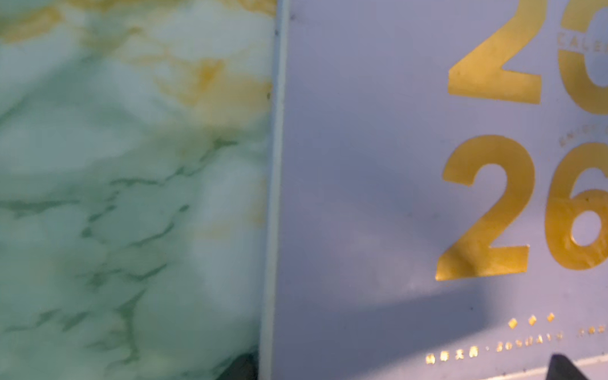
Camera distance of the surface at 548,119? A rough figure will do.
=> 4 inches.
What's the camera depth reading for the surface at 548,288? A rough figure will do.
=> 4 inches.
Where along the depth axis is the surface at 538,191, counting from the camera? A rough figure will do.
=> 4 inches.
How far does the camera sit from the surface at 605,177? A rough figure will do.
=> 4 inches.
